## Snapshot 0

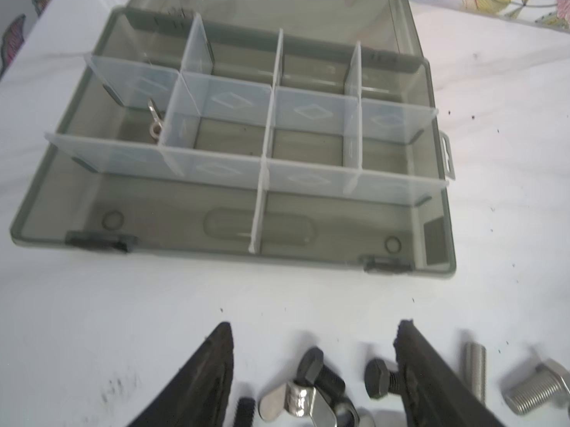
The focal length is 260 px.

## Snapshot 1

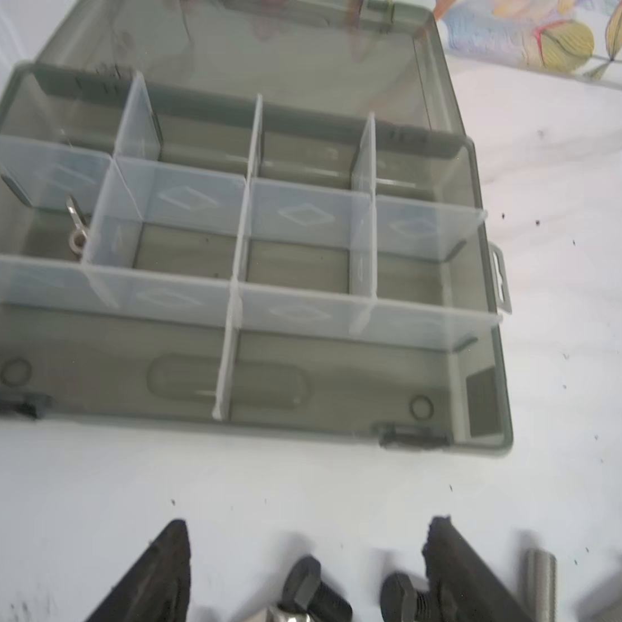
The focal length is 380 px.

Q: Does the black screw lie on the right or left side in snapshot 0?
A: Right
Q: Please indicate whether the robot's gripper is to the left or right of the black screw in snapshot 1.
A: Left
